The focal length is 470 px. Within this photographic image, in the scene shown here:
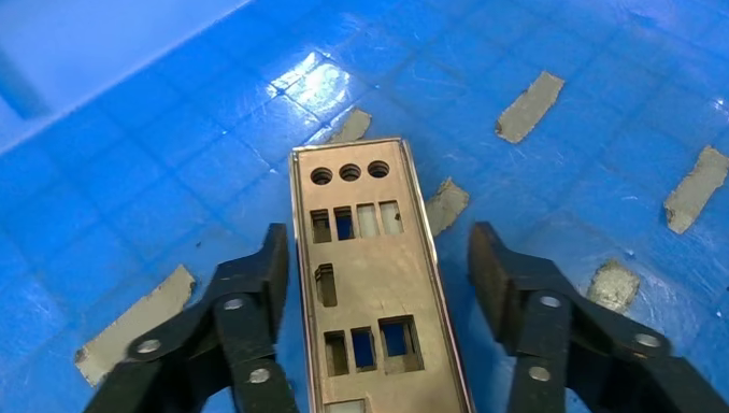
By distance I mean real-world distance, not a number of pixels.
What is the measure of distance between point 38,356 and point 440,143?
16.1cm

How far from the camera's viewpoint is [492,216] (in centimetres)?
17.1

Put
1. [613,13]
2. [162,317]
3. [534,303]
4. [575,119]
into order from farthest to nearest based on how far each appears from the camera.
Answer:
[613,13]
[575,119]
[162,317]
[534,303]

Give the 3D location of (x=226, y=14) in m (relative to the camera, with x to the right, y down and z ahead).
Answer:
(-0.069, -0.095, 0.232)

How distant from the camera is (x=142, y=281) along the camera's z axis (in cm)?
15.8

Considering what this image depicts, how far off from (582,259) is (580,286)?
1.0 cm

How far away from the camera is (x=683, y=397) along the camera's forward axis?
0.085 metres

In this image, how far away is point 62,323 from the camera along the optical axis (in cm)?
15.0

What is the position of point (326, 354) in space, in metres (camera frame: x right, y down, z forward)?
(-0.012, 0.046, 0.143)

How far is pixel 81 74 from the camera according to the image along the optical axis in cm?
19.6

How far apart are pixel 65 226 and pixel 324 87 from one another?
0.385ft

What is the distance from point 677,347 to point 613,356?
62 millimetres

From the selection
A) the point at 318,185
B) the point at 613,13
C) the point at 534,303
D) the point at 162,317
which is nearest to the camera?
the point at 534,303

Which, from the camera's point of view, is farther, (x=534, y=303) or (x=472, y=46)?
(x=472, y=46)

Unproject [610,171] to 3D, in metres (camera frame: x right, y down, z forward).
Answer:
(0.093, -0.013, 0.182)

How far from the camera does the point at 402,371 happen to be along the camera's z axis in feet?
0.468

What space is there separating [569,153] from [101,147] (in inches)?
7.44

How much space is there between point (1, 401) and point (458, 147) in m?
0.178

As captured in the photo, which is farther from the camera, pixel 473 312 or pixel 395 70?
pixel 395 70

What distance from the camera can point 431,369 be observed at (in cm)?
13.8

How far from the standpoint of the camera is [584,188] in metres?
0.178

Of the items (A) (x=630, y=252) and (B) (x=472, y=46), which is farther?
(B) (x=472, y=46)

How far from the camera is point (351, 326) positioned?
0.146 meters
